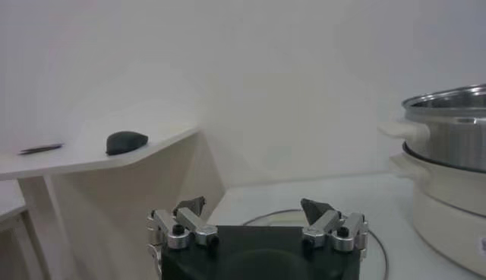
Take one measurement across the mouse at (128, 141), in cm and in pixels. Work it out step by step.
Physical span ~ 9.0 cm
Endpoints: (106, 145), (148, 138)
Span in pixels = sqrt((148 - 106)**2 + (145 - 138)**2) = 43 px
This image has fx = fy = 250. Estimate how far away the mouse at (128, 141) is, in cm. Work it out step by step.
Distance = focal length * physical span / span in pixels = 250 * 9.0 / 43 = 52.3 cm
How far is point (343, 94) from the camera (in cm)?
66.3
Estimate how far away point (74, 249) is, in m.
1.057
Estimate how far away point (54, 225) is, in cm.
98.1
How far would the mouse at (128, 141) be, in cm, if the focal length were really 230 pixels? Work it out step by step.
Distance = focal length * physical span / span in pixels = 230 * 9.0 / 43 = 48.1 cm
